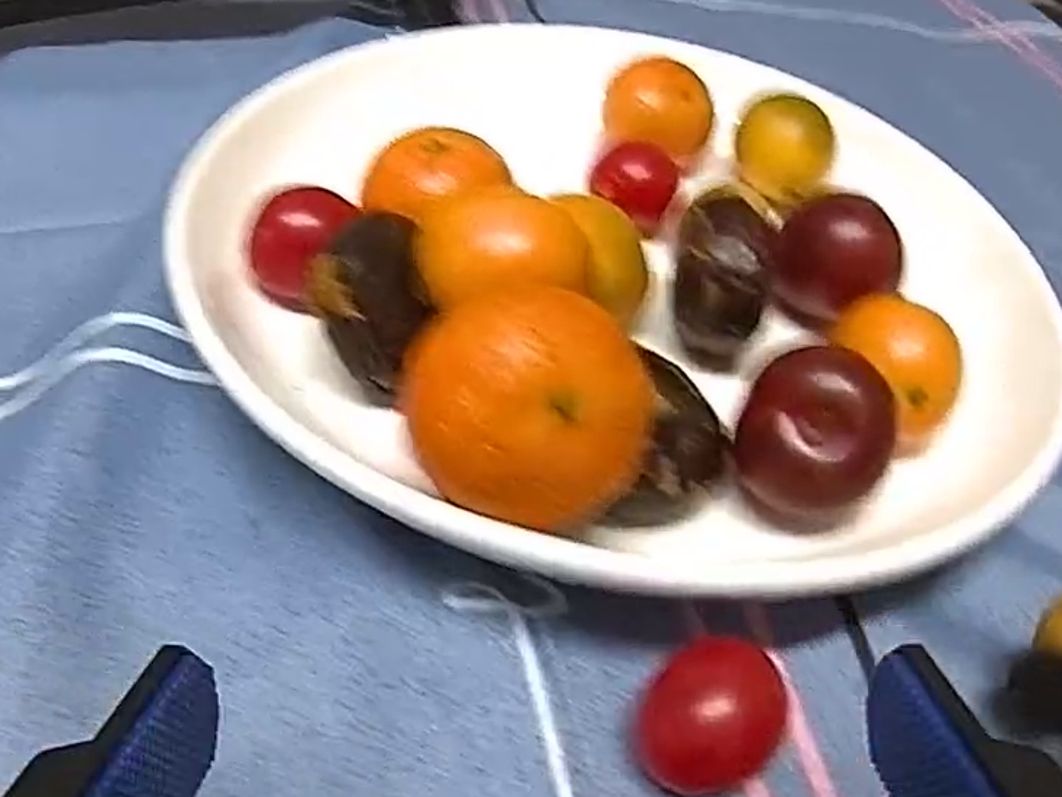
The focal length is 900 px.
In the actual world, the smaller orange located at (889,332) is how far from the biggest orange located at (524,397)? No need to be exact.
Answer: 4 inches
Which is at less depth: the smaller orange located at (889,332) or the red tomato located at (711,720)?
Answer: The red tomato
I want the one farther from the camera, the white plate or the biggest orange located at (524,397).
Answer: The white plate
